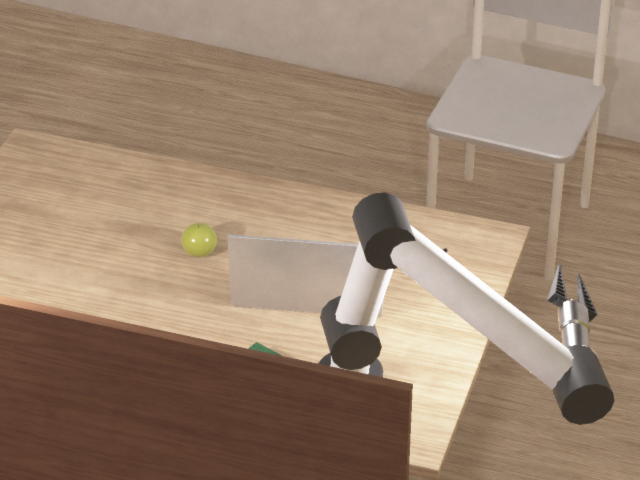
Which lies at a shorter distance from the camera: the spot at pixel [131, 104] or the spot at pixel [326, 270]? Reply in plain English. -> I'd say the spot at pixel [326, 270].
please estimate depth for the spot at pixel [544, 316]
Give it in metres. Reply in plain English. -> Looks like 6.05 m.
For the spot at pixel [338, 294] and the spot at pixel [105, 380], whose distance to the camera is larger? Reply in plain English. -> The spot at pixel [338, 294] is more distant.
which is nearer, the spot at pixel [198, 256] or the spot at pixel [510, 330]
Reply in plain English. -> The spot at pixel [510, 330] is nearer the lens.
